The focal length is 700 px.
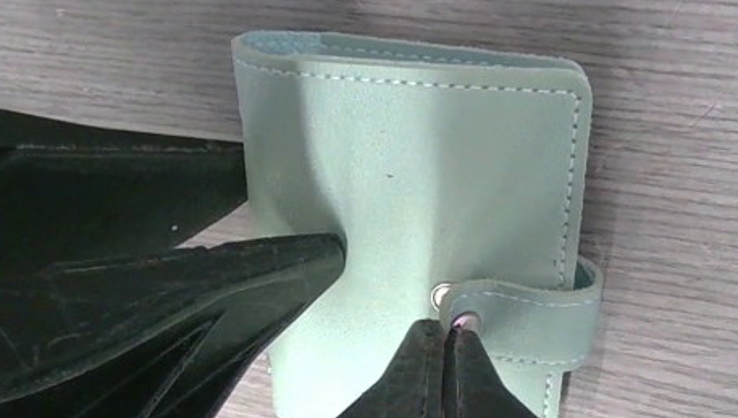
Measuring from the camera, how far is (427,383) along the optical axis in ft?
0.348

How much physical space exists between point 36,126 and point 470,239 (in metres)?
0.082

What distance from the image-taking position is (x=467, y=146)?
0.444 feet

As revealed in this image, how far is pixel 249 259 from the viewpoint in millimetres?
136

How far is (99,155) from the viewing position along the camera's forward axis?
135mm

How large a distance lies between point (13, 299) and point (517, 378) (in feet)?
0.338

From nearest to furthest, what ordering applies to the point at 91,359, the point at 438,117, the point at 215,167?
the point at 91,359
the point at 438,117
the point at 215,167

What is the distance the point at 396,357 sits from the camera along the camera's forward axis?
121 mm

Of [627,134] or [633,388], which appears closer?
[627,134]

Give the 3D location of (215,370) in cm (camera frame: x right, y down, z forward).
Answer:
(-3.2, 3.4, 15.0)

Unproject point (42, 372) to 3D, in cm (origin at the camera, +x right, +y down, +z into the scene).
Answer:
(-4.0, 2.1, 9.1)

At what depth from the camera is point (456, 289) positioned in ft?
0.486

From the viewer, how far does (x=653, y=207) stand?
14.4 centimetres

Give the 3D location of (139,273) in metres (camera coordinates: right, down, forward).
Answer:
(-0.036, 0.011, 0.116)

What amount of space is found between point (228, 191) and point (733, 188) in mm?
110

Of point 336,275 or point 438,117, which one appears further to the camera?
point 336,275

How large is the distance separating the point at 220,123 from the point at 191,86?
0.011 meters

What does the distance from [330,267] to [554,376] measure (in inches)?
2.23

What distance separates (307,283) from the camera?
0.153 metres

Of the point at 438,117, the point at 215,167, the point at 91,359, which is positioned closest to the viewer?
the point at 91,359

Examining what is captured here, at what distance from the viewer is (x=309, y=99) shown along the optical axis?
0.143 meters

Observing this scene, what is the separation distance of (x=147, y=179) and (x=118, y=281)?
1.49 inches
